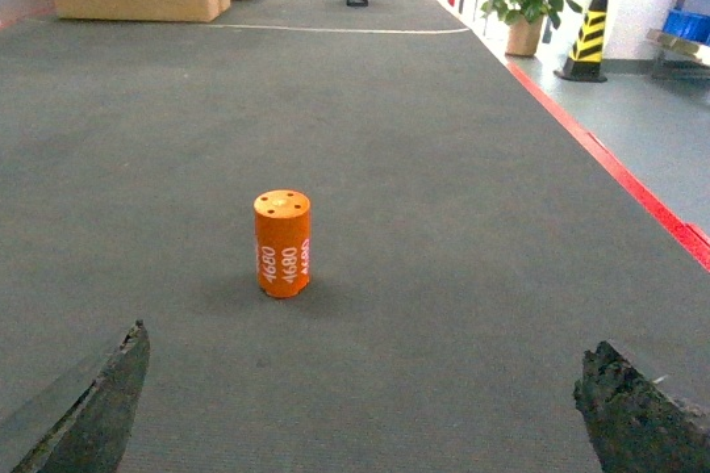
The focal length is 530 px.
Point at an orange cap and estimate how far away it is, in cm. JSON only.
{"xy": [282, 210], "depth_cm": 39.8}
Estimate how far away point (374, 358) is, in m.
0.372
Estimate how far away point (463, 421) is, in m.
0.327
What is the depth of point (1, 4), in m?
1.441
